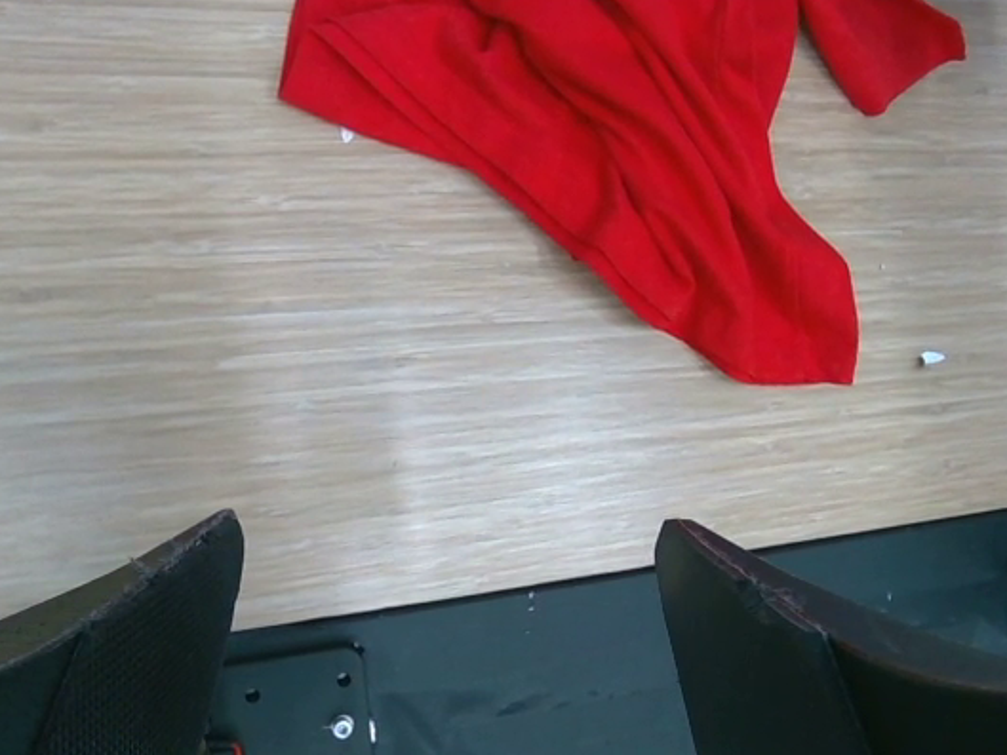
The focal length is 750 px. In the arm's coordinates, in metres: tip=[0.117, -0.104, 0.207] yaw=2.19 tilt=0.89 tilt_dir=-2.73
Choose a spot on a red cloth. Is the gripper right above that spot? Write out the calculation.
Red cloth: pixel (612, 109)
Going straight down, the gripper lands at: (348, 481)
Gap right in the picture ≈ 0.113 m
Gap up in the picture ≈ 0.167 m
Picture right, in the arm's axes = (cos(yaw), sin(yaw)) = (cos(2.19), sin(2.19)) = (-0.580, 0.814)
Picture up, in the arm's axes = (-sin(yaw), cos(yaw)) = (-0.814, -0.580)
Move = gap right · picture right + gap up · picture up = 0.113 · (-0.580, 0.814) + 0.167 · (-0.814, -0.580) = (-0.201, -0.005) m
New position = tip + move = (0.117, -0.104) + (-0.201, -0.005) = (-0.084, -0.109) m
Distance to move = √((-0.201)² + (-0.005)²) = 0.201 m
Lined up (within 0.02 m)? 0.201 ≥ 0.02, so no
